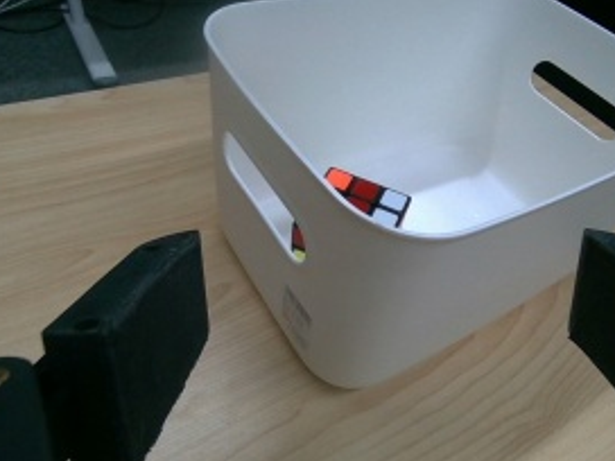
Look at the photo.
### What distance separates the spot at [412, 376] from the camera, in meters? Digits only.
0.294

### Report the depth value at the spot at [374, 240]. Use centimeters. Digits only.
17.2

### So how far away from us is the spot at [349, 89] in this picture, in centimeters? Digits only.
34.1

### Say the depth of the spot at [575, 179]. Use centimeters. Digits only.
35.7

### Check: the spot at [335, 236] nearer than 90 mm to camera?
No.

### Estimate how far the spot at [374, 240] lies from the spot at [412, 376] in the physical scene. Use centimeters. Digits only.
15.4

